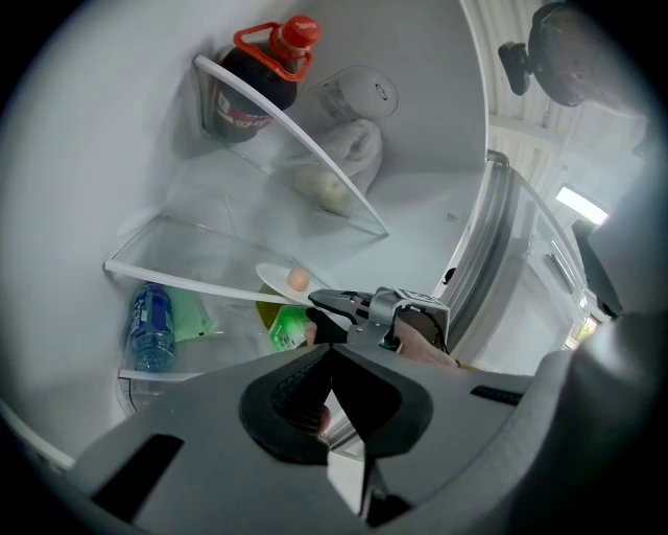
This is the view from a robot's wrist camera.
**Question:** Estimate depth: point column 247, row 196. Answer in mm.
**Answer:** 365 mm

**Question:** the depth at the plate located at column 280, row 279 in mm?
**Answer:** 268 mm

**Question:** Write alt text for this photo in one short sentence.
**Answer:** A wrist-camera view of a gripper in front of an open fridge holding a few food and drink items.

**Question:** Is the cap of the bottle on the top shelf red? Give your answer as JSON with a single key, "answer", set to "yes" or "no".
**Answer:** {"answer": "yes"}

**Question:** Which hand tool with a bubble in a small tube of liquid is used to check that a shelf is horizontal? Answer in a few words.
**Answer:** A spirit level

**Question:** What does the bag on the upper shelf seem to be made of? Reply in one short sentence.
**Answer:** It seems to be made of thin, whitish plastic.

